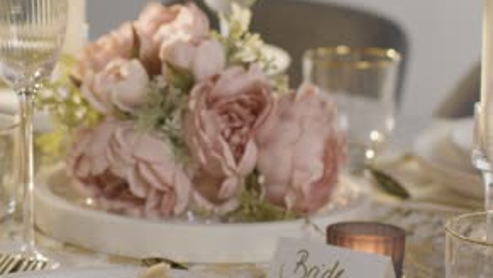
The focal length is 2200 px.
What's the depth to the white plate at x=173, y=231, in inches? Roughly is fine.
67 in.
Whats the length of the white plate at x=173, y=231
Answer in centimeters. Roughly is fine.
Roughly 25 cm at its longest.
